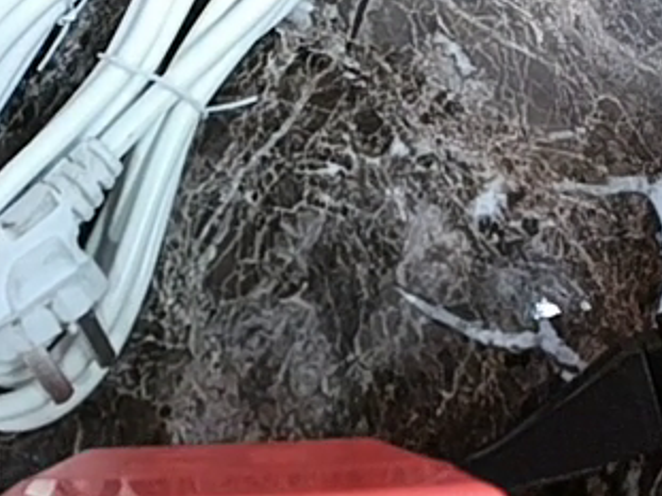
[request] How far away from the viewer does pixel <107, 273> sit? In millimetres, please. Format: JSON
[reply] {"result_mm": 177}
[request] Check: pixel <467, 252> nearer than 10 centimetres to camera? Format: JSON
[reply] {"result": false}
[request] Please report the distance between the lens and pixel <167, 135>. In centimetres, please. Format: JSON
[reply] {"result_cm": 17.8}
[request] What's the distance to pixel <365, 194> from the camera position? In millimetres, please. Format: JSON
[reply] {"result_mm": 208}
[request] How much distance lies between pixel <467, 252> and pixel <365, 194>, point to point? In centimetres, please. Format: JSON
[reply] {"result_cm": 3.4}
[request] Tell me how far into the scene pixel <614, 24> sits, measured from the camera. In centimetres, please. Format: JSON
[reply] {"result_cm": 23.5}
